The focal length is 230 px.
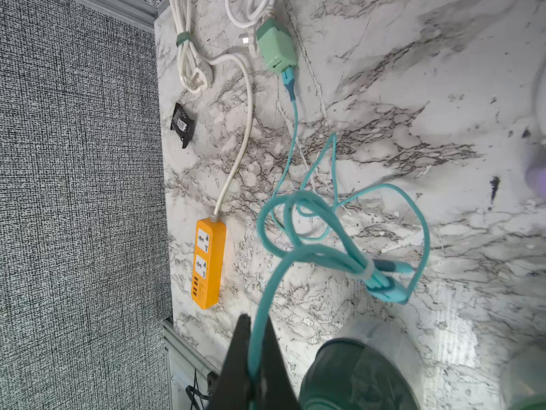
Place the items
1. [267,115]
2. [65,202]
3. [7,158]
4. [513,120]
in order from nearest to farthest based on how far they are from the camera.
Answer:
[513,120] → [267,115] → [7,158] → [65,202]

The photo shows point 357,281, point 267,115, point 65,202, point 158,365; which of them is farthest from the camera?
point 158,365

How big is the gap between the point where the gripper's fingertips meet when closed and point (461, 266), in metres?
0.21

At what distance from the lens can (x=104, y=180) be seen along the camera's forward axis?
502mm

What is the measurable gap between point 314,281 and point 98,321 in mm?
541

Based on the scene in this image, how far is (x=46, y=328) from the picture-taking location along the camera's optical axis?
0.44 meters

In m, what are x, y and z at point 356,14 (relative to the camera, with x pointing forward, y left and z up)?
(0.242, -0.086, 0.185)

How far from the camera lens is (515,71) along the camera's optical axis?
182mm

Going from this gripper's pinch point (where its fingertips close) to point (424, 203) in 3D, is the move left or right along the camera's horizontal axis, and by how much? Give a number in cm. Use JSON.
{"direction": "right", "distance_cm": 14.7}

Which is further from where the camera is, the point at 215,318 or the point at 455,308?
the point at 215,318

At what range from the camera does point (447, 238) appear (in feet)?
0.72

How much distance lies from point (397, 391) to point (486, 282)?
0.362 ft

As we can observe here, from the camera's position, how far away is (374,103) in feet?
0.79

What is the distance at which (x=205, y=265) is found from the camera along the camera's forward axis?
41.4cm

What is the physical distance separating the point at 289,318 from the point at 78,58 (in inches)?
24.82

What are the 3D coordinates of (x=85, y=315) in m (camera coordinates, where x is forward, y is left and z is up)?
(0.497, 0.432, -0.237)

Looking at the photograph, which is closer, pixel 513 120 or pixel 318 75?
pixel 513 120

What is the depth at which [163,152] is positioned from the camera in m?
0.53

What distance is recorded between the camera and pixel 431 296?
23.1 cm

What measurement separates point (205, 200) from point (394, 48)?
358mm

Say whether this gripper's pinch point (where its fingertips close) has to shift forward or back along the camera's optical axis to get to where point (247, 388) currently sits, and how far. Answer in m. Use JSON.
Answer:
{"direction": "back", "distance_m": 0.034}

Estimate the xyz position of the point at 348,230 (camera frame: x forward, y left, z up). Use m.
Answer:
(0.274, -0.085, -0.027)

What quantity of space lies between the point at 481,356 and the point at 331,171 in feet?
0.66

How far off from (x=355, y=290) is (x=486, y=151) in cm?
17.2

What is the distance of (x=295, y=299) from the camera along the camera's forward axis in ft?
1.09

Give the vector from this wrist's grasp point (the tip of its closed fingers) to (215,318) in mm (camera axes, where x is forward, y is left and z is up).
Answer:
(368, 111, -167)
